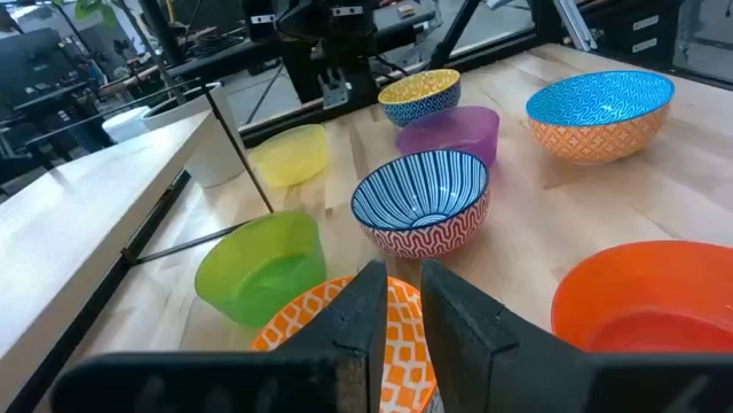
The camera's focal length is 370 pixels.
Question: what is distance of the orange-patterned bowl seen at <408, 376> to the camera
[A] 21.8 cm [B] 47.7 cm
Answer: A

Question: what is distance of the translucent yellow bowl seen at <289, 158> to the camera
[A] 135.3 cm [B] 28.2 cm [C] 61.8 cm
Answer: C

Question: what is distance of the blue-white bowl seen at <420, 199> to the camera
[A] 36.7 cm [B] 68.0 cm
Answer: A

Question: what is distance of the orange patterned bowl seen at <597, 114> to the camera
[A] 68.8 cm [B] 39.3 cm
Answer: B

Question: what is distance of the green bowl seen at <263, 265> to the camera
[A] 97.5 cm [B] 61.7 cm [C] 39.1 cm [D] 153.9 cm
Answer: C

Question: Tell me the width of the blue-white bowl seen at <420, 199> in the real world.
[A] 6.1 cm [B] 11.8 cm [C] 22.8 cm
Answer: B

